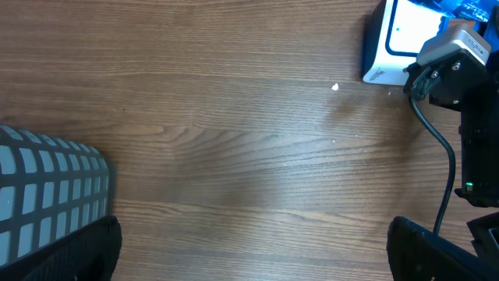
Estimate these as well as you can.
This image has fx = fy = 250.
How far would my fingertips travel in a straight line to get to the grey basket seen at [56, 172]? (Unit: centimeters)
25.5 centimeters
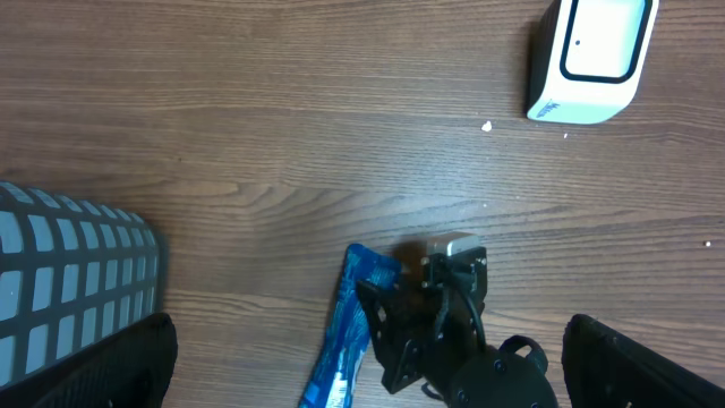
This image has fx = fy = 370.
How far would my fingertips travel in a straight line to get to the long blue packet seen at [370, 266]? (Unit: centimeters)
28.7 centimeters
